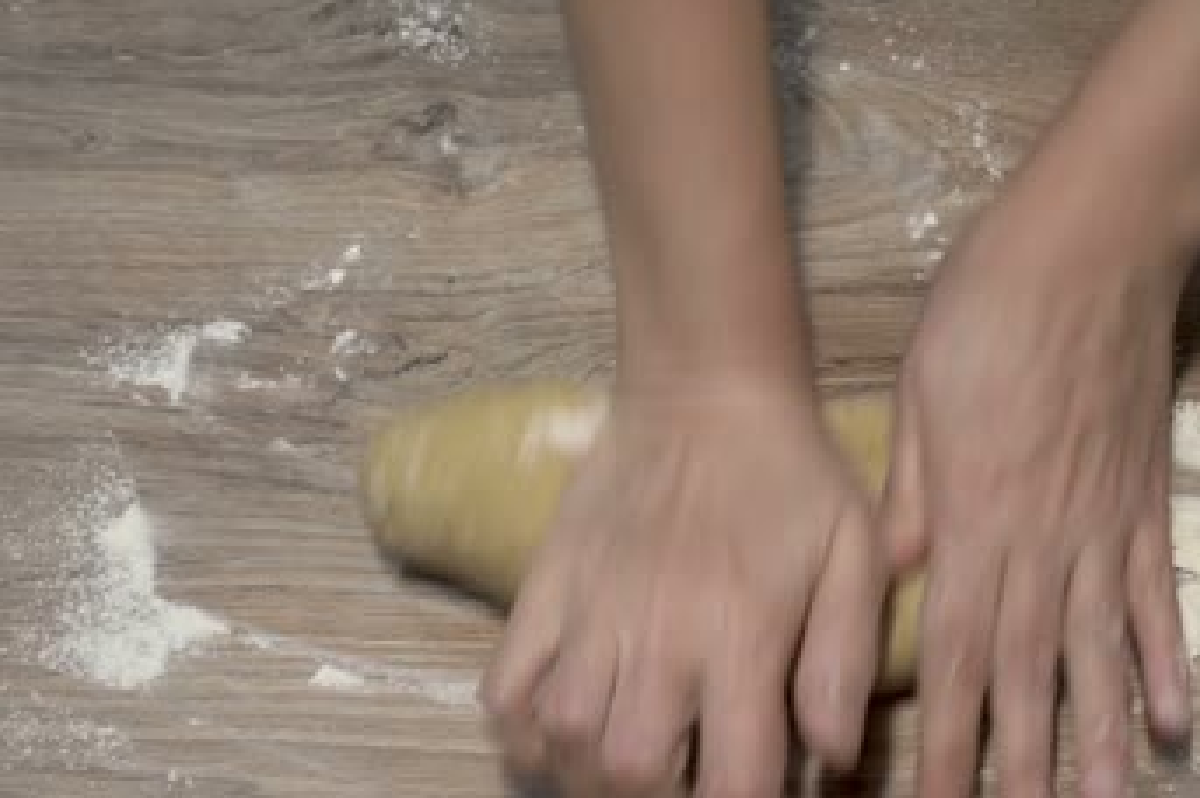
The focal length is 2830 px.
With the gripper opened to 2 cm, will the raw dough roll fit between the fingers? no
